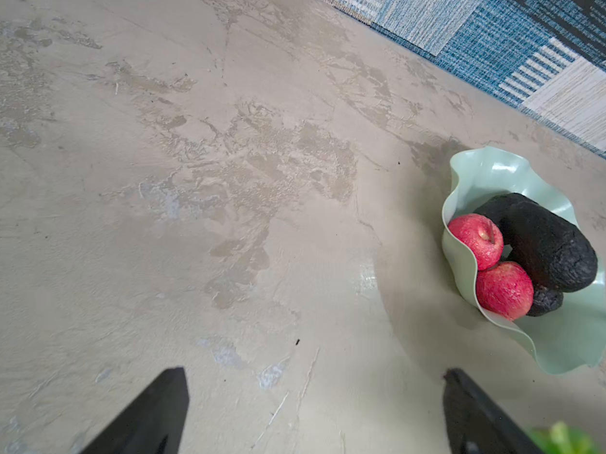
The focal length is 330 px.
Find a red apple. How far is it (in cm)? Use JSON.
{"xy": [471, 227], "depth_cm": 32.9}
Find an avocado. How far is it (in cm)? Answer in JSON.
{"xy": [551, 247], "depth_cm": 31.3}
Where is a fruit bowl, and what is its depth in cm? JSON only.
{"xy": [564, 338], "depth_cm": 33.5}
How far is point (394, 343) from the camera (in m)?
0.296
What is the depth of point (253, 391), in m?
0.233
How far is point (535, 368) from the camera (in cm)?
35.7
